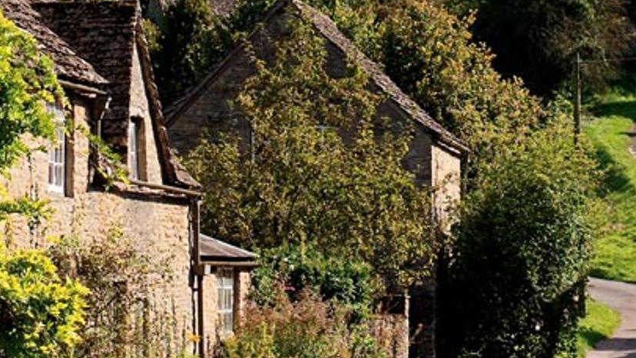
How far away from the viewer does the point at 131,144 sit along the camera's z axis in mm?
25981

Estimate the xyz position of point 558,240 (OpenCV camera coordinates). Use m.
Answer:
(6.40, 1.63, 40.76)

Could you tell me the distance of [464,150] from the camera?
44.4 m

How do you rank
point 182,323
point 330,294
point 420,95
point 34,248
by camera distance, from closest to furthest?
point 34,248 < point 182,323 < point 330,294 < point 420,95

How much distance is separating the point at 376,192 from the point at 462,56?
15945mm

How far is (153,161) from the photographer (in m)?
26.9

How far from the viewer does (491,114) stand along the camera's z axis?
5157 cm

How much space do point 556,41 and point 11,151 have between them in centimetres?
6421

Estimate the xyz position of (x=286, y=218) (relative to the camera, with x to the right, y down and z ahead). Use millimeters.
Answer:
(-735, 914, 35492)

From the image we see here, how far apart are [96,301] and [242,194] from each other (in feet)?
45.1

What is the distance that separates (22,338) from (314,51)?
23.6 metres

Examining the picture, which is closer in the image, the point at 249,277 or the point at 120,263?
the point at 120,263

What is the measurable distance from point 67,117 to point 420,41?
30708 millimetres

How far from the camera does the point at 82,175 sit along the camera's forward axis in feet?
73.3

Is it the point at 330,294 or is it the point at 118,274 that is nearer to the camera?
the point at 118,274

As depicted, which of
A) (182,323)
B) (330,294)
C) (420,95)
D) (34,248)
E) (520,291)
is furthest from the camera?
(420,95)

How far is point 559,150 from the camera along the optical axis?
42.5 m

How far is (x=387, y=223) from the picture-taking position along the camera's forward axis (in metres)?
35.6

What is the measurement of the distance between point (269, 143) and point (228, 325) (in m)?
7.04

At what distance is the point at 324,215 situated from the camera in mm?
35589

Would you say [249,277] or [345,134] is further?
[345,134]

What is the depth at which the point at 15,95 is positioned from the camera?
17.1 meters

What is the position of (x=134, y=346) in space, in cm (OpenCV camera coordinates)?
(-273, 250, 2282)
